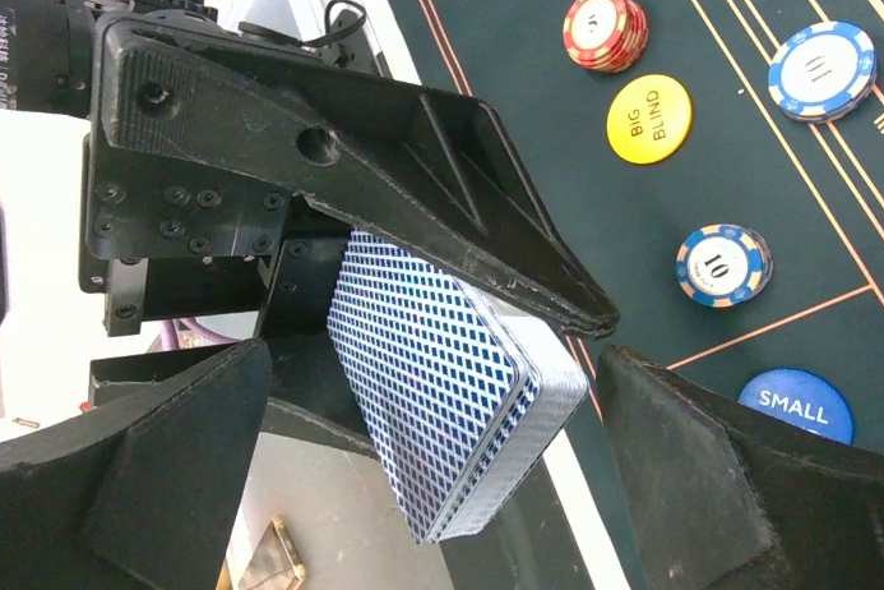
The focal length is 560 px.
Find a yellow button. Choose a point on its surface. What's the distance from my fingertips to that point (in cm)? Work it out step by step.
Where the fingertips would meet: at (432, 350), depth ≈ 14.9 cm
Yellow button: at (648, 123), depth ≈ 30.9 cm
Forward = object depth − fingertip depth = 30.9 − 14.9 = 16.0 cm
Right of the fingertips ≈ 11.8 cm
Down from the fingertips ≈ -10.7 cm
Distance = √(forward² + right² + down²) = √(16.0² + 11.8² + (-10.7)²) = 22.6 cm
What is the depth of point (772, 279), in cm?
27.2
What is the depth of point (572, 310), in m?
0.129
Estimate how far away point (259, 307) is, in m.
0.192
